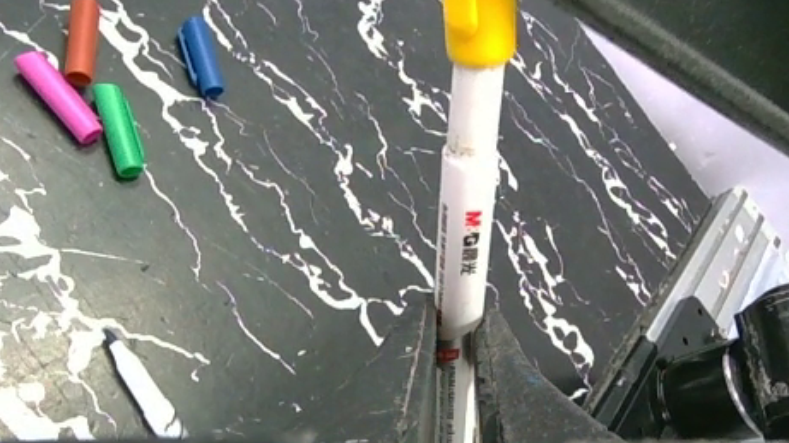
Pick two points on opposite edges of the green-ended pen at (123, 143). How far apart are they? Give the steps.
True size ≈ 4.3 cm
Edges: (106, 85), (134, 176)
Size in the image = sqrt((134 - 106)^2 + (176 - 85)^2) = 95 px
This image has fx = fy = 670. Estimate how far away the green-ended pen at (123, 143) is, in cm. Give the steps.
Distance from the camera = focal length * true size / size in the image = 670 * 4.3 / 95 = 30.3 cm
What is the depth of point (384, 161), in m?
0.391
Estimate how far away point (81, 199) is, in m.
0.276
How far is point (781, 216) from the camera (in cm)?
65.8
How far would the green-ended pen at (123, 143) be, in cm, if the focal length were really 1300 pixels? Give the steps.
Distance from the camera = focal length * true size / size in the image = 1300 * 4.3 / 95 = 58.8 cm
